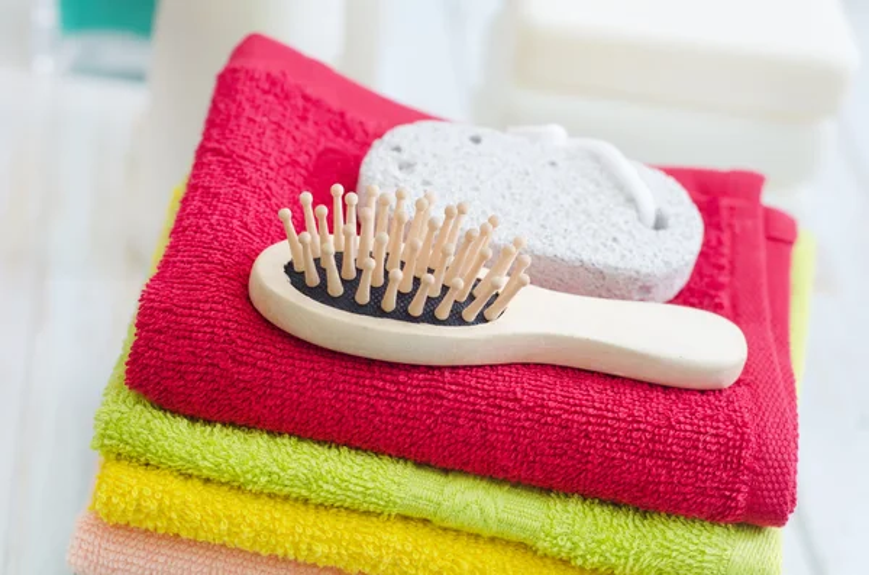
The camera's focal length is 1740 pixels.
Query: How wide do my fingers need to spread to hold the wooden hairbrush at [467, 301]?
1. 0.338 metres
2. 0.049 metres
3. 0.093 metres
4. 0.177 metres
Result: 2
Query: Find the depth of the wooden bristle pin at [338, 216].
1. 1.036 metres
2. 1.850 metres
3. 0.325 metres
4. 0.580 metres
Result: 4
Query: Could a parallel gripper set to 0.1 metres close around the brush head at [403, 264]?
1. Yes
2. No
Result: 1
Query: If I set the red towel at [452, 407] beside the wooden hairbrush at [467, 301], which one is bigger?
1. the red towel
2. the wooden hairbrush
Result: 1
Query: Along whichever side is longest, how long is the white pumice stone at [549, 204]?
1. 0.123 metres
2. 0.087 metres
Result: 1
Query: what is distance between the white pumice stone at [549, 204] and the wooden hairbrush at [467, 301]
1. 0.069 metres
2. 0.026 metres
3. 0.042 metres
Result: 1
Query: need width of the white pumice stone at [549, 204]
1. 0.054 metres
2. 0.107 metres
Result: 1
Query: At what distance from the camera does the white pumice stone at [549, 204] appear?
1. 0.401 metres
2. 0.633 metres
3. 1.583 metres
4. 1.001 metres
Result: 2
